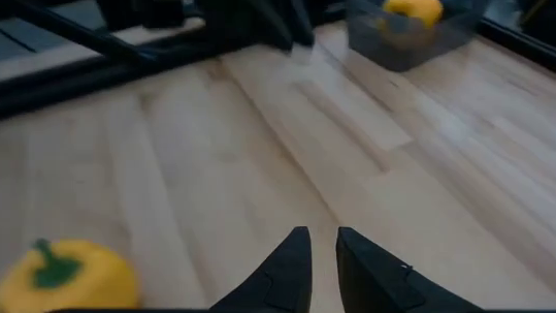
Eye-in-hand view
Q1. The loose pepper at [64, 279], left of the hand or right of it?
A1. That's left.

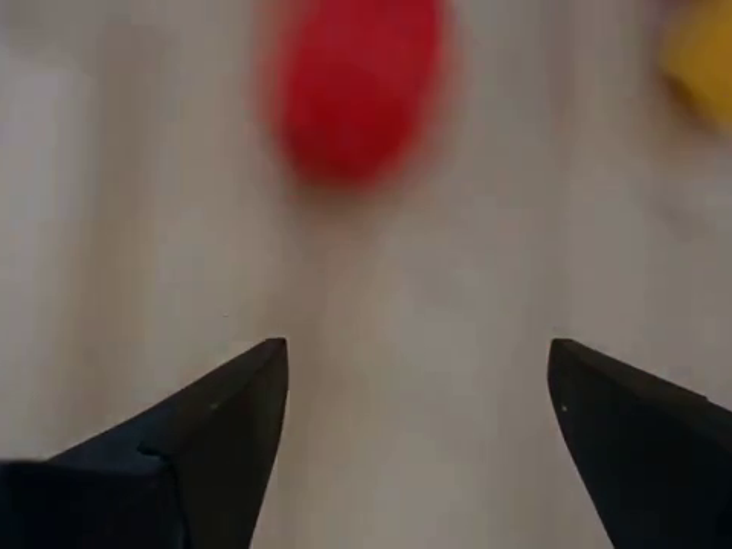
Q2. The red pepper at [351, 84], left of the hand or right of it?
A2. That's left.

